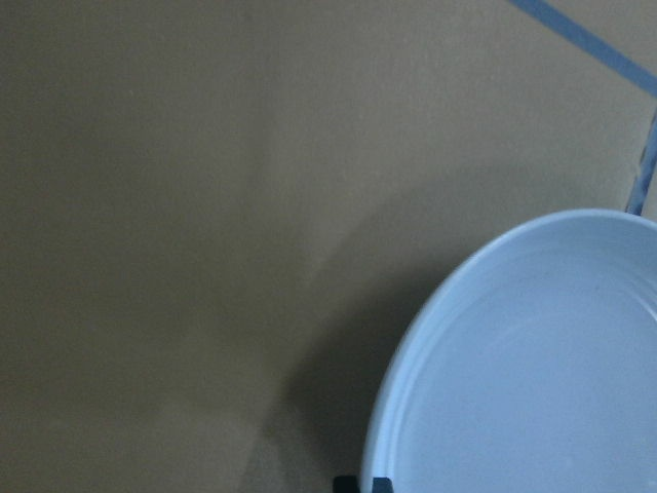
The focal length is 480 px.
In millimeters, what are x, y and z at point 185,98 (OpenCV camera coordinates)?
(-49, -51, 163)

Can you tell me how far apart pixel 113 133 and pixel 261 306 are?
76 mm

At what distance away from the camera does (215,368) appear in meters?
0.17

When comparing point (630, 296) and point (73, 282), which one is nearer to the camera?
point (73, 282)

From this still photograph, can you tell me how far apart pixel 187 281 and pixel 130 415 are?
0.05 m

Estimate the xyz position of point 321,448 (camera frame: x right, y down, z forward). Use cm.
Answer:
(-0.3, 7.6, 18.2)

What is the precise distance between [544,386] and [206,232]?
0.501 ft

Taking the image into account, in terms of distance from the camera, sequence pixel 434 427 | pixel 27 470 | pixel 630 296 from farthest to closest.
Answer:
1. pixel 630 296
2. pixel 434 427
3. pixel 27 470

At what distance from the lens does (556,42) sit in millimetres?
207

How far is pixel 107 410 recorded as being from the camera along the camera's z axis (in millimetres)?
158

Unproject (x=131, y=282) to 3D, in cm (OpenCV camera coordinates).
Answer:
(-6.6, 1.1, 15.9)

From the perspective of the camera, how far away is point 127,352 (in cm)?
16.0

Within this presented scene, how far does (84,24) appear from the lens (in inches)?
6.04

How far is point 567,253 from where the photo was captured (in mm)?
195

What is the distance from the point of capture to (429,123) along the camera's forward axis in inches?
7.39

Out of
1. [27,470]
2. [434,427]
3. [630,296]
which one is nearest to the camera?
[27,470]

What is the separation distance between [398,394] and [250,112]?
0.12 meters

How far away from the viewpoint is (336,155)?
17.6cm

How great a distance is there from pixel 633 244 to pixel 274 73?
0.16 metres

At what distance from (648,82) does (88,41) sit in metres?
0.24

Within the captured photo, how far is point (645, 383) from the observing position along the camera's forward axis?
0.22 metres

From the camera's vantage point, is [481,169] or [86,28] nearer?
[86,28]

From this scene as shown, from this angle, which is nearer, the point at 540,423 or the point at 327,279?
the point at 327,279
